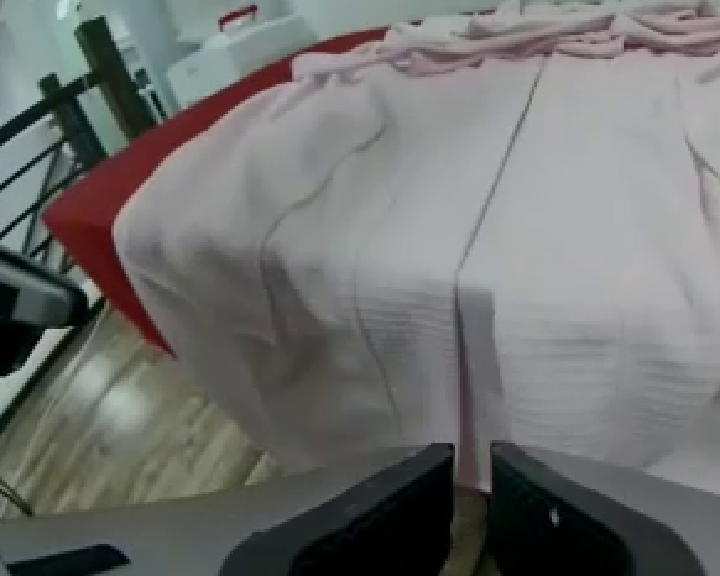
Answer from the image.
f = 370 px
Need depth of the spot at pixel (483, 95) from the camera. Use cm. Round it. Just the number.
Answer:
23
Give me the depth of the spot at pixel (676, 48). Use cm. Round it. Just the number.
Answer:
19
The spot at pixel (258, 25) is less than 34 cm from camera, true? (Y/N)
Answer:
N
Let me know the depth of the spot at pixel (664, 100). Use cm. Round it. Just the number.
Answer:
14
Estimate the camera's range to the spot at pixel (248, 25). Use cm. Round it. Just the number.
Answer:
81
